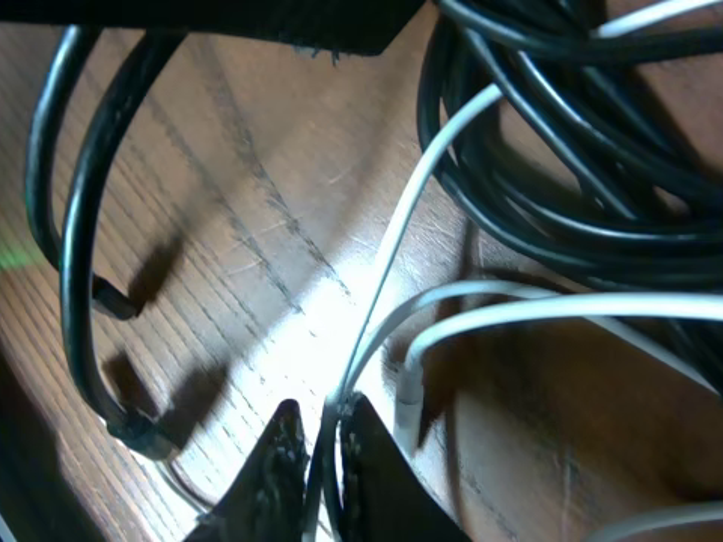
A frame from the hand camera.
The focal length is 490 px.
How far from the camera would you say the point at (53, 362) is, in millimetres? about 159 millimetres
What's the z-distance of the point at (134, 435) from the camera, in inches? about 4.7 inches
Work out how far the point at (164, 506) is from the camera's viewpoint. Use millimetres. about 147 millimetres
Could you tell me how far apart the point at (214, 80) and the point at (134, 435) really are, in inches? about 3.8 inches
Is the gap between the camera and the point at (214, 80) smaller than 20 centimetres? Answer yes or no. yes
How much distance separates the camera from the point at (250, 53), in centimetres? about 12.3 centimetres
